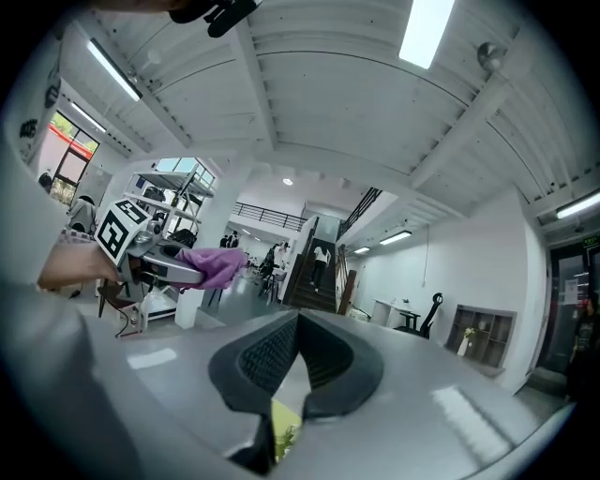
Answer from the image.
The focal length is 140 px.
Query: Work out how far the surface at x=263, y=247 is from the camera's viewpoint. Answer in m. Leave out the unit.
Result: 7.97
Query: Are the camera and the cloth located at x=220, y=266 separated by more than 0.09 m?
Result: yes
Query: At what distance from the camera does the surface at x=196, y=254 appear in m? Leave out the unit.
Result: 0.20
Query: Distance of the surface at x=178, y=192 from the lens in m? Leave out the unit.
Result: 1.19
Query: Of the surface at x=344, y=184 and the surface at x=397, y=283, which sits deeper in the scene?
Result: surface at x=344, y=184
